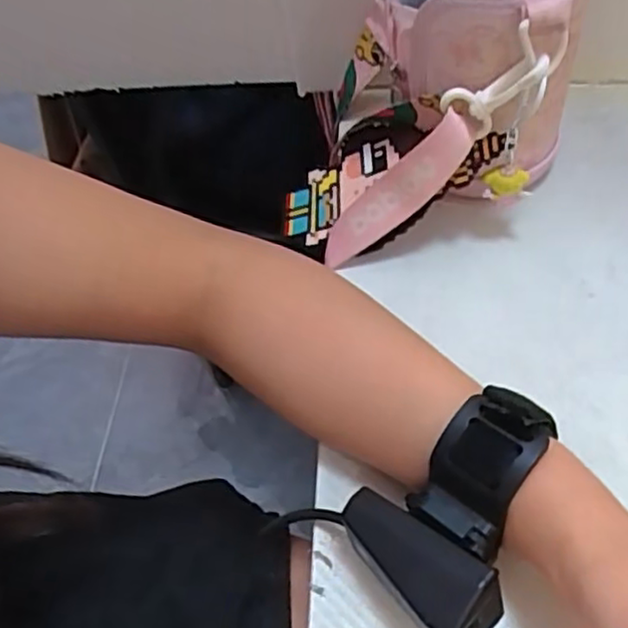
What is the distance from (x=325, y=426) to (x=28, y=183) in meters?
0.151

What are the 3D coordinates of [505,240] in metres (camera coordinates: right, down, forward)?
(0.112, -0.042, 0.385)

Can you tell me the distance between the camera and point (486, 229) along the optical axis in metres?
0.393

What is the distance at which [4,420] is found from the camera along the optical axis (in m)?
1.149

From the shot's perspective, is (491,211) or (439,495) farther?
(491,211)

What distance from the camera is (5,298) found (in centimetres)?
27.6

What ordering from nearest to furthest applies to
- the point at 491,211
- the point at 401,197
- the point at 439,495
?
the point at 439,495 < the point at 401,197 < the point at 491,211

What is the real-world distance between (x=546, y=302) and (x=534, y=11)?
0.468ft

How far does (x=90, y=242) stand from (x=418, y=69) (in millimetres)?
180

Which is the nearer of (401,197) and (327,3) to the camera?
(401,197)

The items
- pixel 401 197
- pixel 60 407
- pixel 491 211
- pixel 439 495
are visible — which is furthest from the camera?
pixel 60 407

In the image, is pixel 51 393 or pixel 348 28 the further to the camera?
pixel 51 393

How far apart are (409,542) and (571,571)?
6.5cm

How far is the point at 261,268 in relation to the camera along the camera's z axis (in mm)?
320

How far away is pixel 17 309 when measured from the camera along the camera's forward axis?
0.283 m

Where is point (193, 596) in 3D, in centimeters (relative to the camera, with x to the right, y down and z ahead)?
(-6.6, 16.3, 39.7)

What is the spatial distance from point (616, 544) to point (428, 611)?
0.235 feet

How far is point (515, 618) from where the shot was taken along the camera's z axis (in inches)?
10.43

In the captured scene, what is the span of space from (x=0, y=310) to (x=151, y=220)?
0.076m

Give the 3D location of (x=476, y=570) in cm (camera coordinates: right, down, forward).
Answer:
(6.0, 9.4, 23.7)

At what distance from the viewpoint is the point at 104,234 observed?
298 mm

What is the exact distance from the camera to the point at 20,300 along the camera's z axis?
28.0 cm

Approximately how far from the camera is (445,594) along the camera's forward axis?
0.777 feet
